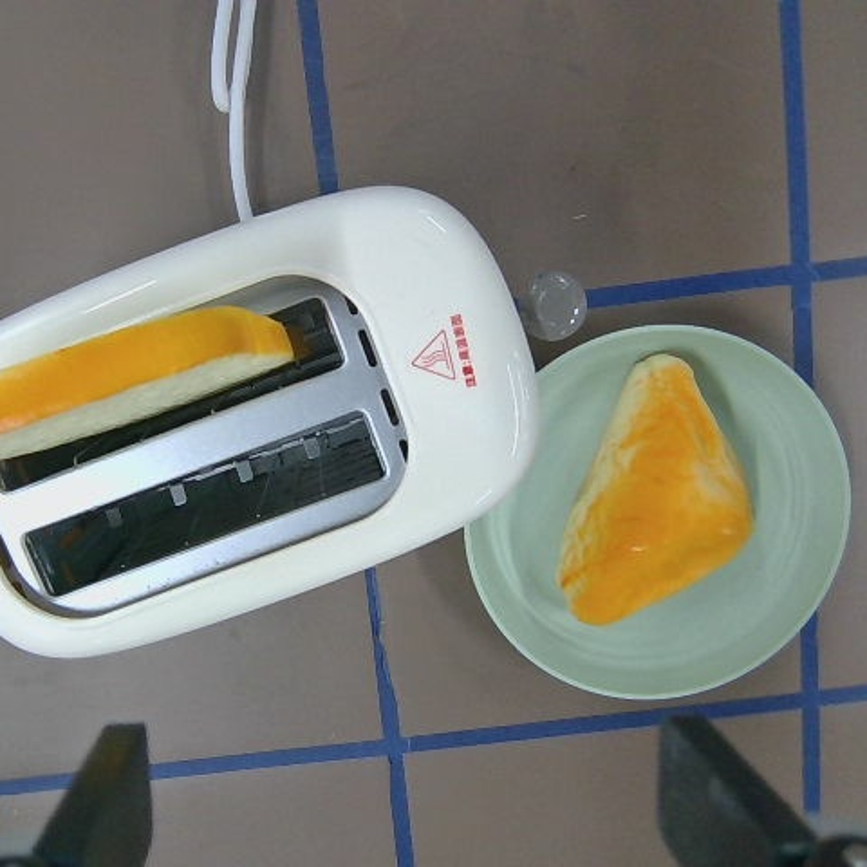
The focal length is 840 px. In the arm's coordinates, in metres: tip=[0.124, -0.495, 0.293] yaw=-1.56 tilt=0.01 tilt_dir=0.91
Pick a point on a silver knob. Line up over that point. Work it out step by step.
Silver knob: pixel (553, 300)
Where the gripper would land: (375, 557)
Error right in the image ≈ 0.066 m
Error up in the image ≈ 0.089 m
Image right, in the arm's axes = (cos(yaw), sin(yaw)) = (cos(-1.56), sin(-1.56)) = (0.011, -1.000)
Image up, in the arm's axes = (-sin(yaw), cos(yaw)) = (1.000, 0.011)
Move = error right * image right + error up * image up = 0.066 * (0.011, -1.000) + 0.089 * (1.000, 0.011) = (0.090, -0.065) m
Target = tip + move = (0.124, -0.495) + (0.090, -0.065) = (0.214, -0.560) m
Length of the move = sqrt(0.090^2 + (-0.065)^2) = 0.111 m
Lined up before moving (within 0.02 m)? 0.111 >= 0.02, so no
